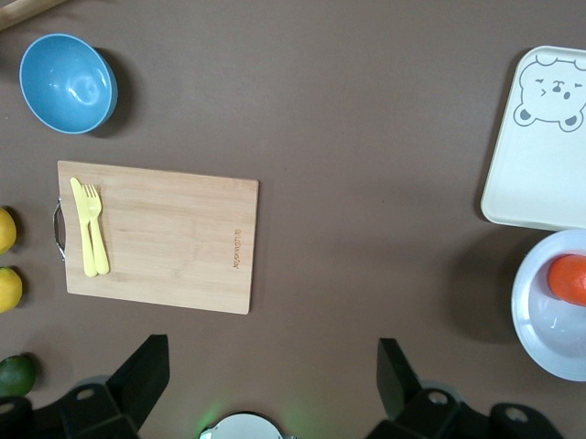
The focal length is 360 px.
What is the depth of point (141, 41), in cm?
53.5
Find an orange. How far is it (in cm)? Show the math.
Location: (566, 274)
Opposite edges: (566, 255), (566, 300)
Apparent size = 300 - 255 = 45 px
Physical size ≈ 7.1 cm
Depth = focal length * physical size / apparent size = 360 * 7.1 / 45 = 56.8 cm
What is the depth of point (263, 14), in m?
0.519
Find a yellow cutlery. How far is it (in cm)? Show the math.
Location: (90, 270)
Opposite edges: (77, 180), (91, 276)
Apparent size = sqrt((91 - 77)^2 + (276 - 180)^2) = 97 px
Physical size ≈ 16.8 cm
Depth = focal length * physical size / apparent size = 360 * 16.8 / 97 = 62.4 cm
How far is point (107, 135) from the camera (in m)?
0.572
